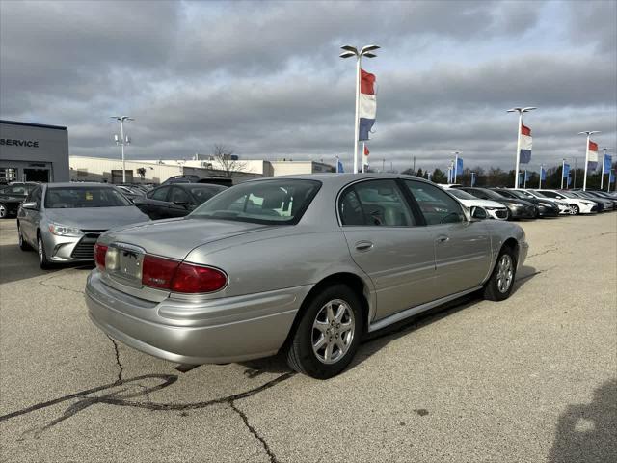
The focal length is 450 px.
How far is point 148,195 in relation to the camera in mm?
11016

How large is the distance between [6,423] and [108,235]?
137 centimetres

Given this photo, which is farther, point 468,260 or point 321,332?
point 468,260

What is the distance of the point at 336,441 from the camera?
2506 millimetres

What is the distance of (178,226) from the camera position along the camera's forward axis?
131 inches

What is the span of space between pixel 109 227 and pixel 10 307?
197cm

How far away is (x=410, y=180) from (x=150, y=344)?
2.75m

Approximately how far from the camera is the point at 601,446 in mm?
2471

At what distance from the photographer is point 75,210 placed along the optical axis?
7.24m

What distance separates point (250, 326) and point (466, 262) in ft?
8.70

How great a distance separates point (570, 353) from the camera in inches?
149

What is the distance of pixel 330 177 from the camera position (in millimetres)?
3713

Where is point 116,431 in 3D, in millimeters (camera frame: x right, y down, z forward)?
(-1107, 1152, 2584)

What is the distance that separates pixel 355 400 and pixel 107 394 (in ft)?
5.46

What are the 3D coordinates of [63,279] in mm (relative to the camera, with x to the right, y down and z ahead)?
(-3481, 677, 6367)

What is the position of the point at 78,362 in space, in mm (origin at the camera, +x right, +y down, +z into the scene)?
(-1808, 1027, 3529)

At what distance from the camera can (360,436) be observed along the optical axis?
8.38 feet

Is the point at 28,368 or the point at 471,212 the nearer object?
the point at 28,368

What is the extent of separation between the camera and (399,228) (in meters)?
3.83

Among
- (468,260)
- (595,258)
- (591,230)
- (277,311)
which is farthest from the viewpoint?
(591,230)

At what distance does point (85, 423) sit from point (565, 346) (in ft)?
12.5

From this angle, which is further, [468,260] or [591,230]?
[591,230]

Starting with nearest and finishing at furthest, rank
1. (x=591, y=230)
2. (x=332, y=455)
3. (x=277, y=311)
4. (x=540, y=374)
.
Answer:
1. (x=332, y=455)
2. (x=277, y=311)
3. (x=540, y=374)
4. (x=591, y=230)
